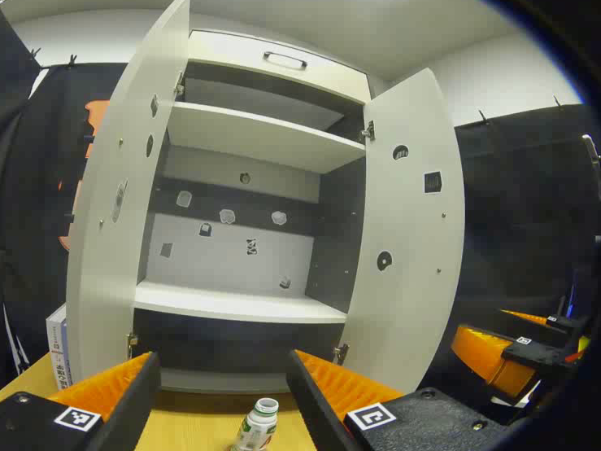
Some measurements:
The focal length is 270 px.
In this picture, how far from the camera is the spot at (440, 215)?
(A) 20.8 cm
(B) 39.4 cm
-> (B) 39.4 cm
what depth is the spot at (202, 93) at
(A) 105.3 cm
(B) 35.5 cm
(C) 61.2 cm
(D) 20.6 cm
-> (C) 61.2 cm
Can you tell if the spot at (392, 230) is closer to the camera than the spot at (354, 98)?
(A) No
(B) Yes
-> (B) Yes
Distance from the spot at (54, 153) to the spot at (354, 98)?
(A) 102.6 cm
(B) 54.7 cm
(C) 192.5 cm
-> (A) 102.6 cm
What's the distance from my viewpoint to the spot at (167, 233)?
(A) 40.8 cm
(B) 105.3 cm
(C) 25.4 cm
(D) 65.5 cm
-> (D) 65.5 cm
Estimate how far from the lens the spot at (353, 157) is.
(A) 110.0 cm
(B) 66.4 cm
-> (B) 66.4 cm
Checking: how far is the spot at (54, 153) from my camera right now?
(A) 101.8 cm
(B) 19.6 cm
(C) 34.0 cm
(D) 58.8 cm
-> (D) 58.8 cm
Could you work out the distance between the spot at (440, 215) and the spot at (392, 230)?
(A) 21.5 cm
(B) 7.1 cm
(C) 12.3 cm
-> (C) 12.3 cm
